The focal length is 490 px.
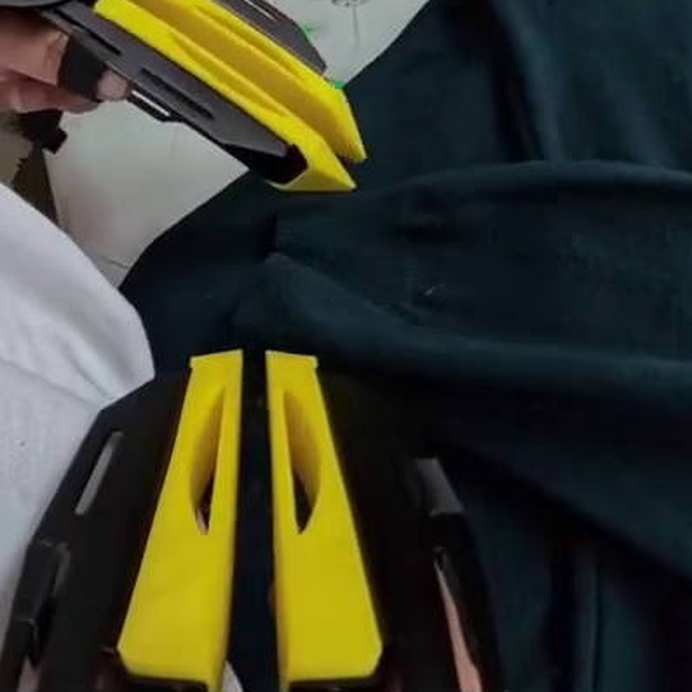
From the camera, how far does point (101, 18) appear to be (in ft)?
0.41

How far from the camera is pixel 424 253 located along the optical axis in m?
0.22

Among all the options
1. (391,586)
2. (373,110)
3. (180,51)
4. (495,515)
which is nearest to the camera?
(391,586)

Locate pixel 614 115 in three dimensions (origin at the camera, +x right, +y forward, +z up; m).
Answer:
(0.130, 0.203, 0.105)

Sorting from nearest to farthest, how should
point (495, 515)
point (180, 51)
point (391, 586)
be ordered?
point (391, 586)
point (180, 51)
point (495, 515)

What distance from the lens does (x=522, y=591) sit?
174 millimetres

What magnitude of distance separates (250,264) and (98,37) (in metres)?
0.13

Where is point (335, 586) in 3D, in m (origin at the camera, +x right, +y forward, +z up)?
(0.000, 0.067, -0.035)

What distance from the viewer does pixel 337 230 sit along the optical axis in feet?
0.77

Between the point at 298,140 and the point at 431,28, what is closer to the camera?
the point at 298,140

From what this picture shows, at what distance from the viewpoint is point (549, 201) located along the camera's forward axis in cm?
20.5

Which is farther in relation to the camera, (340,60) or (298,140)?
(340,60)

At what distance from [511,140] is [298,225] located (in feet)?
0.37

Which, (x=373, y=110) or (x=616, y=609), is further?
(x=373, y=110)

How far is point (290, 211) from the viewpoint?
245 millimetres

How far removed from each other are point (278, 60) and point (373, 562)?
0.16 metres

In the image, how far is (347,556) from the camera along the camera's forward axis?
0.07m

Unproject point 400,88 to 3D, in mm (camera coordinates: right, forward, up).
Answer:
(34, 249, 138)

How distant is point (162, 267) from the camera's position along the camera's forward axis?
25.8 centimetres

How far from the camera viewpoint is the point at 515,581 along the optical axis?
17.5cm

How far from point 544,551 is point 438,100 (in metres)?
0.21

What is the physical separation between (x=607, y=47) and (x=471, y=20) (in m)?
0.08

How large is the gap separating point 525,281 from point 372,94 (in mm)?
134
